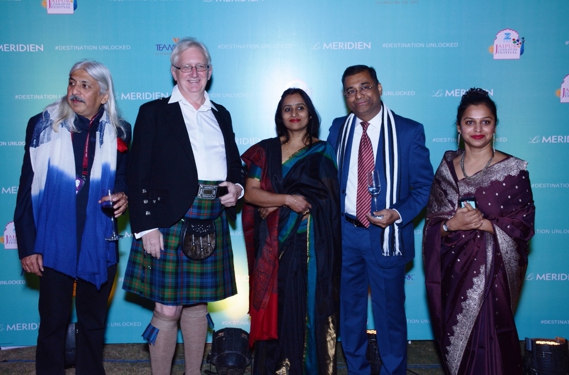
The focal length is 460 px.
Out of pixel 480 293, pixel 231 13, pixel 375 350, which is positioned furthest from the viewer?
pixel 231 13

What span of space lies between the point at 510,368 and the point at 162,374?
6.21 feet

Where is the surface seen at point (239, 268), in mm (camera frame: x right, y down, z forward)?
(-377, 681, 3846)

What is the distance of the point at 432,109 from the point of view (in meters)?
3.67

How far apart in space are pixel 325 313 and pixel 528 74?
2.52 meters

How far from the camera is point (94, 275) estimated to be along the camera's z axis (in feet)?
7.98

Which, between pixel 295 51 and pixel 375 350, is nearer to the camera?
pixel 375 350

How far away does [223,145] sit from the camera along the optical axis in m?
2.63

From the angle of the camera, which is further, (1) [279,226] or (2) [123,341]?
(2) [123,341]

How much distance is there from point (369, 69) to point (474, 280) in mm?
1371

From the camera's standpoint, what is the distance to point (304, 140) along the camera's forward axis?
2818 millimetres

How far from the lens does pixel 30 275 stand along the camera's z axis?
374 centimetres

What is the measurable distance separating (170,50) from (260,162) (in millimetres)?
1458

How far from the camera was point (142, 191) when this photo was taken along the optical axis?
2408 mm

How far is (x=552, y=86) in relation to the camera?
3.60 meters

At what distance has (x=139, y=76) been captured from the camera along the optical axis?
3641 mm

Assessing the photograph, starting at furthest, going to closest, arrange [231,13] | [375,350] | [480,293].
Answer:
1. [231,13]
2. [375,350]
3. [480,293]

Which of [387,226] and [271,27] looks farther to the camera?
[271,27]

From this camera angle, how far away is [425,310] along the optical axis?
3818 mm

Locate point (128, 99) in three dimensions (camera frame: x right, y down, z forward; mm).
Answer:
(-1258, -713, 3670)

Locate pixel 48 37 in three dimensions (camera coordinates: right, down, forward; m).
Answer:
(-1.85, -1.17, 3.58)

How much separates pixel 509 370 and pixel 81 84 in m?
2.73

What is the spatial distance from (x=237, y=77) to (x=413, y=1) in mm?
1505
